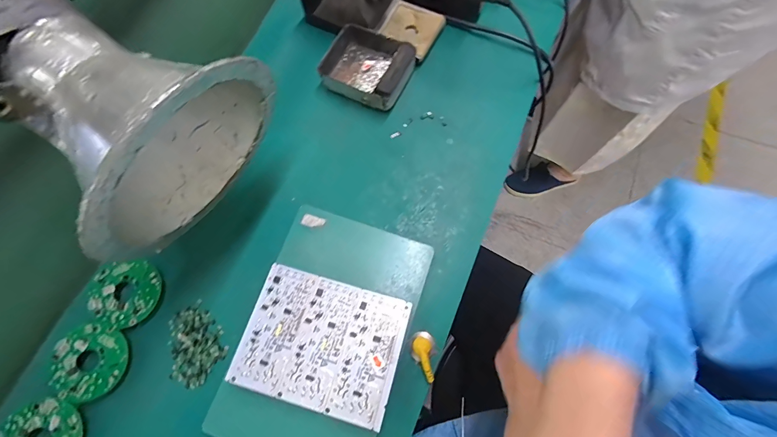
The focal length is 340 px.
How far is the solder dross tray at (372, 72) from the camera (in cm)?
39.7
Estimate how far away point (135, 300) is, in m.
0.33
